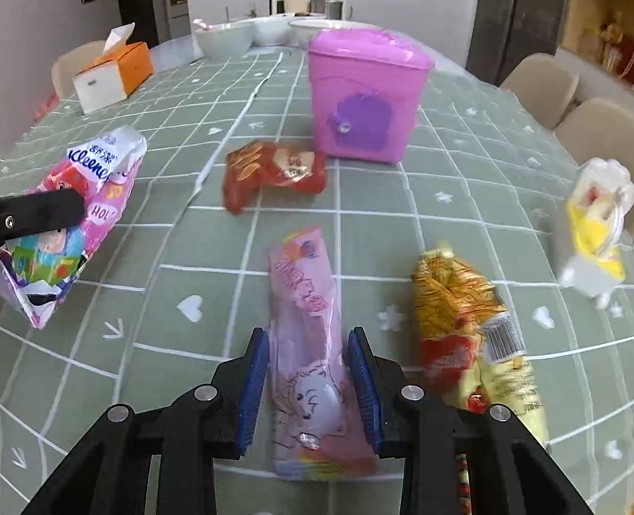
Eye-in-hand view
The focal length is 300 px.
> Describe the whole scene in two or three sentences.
A table with a green, white-lined cloth holds several colourful packets, a pink bin with a lid, a tissue box and some white bowls. Two black gripper jaws with blue pads reach in from the bottom on either side of a pink packet. Beige chairs stand around the far side of the table.
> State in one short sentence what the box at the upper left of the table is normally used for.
It holds and dispenses paper tissues.
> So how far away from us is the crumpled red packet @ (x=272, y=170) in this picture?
approximately 16.9 centimeters
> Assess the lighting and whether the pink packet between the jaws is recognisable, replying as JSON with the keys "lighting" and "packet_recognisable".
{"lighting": "bright indoor light", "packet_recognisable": true}
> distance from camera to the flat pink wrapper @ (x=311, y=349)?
approximately 11.2 centimeters
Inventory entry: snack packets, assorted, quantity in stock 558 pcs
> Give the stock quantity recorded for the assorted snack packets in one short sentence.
The recorded stock quantity is 558 pcs.
